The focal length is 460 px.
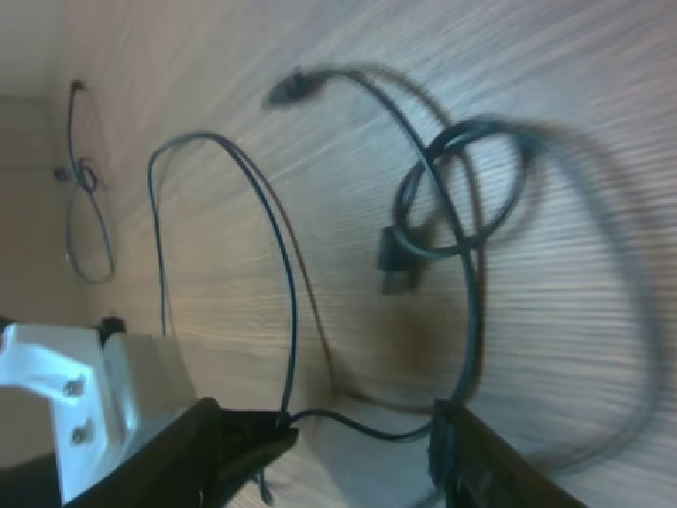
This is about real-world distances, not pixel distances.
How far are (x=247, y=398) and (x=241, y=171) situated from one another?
16.4 centimetres

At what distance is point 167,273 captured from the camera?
1.380ft

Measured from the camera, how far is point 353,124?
19.8 cm

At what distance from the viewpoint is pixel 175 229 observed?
385 millimetres

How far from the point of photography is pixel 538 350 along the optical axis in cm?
15.0

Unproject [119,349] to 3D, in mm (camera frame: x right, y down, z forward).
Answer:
(-77, 33, 158)

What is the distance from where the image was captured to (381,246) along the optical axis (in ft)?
0.649

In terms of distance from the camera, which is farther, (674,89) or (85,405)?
(85,405)

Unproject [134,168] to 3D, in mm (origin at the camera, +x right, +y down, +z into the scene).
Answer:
(-199, -83, 443)

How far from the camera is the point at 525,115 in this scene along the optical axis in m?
0.140

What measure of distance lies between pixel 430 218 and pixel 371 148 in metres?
0.041

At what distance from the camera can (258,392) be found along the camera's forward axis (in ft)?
1.034

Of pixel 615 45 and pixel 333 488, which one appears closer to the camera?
pixel 615 45

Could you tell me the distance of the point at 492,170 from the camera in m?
0.151

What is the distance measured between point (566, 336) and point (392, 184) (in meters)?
0.085

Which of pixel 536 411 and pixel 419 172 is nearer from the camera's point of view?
pixel 536 411

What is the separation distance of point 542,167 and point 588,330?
0.051 meters
